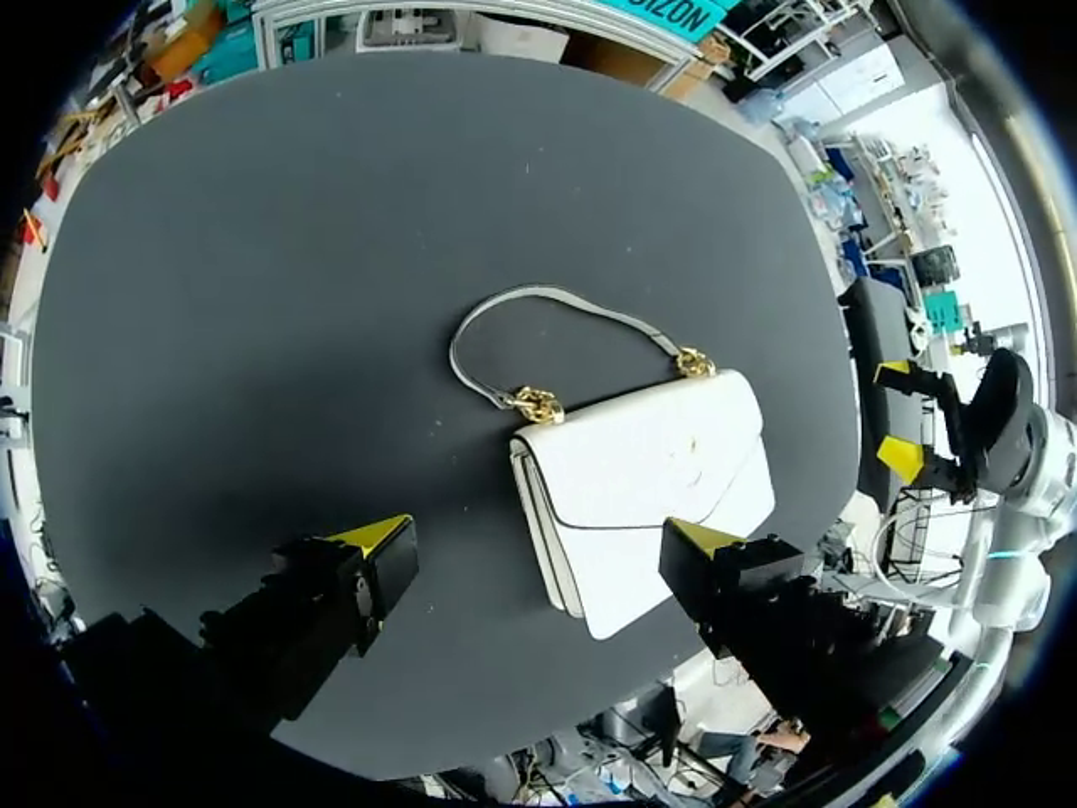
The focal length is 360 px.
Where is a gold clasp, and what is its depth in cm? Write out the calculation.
Location: (535, 404)
Opposite edges: (512, 401), (563, 412)
Span in pixels = √((563 - 512)² + (412 - 401)²) = 52 px
Actual span ≈ 3.2 cm
Distance = focal length · actual span / span in pixels = 360 · 3.2 / 52 = 22.2 cm
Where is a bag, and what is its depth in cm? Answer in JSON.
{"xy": [623, 463], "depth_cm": 19.8}
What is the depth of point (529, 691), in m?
0.22
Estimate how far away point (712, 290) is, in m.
0.32
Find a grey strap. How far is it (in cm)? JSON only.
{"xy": [502, 399], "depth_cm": 22.2}
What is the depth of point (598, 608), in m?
0.18
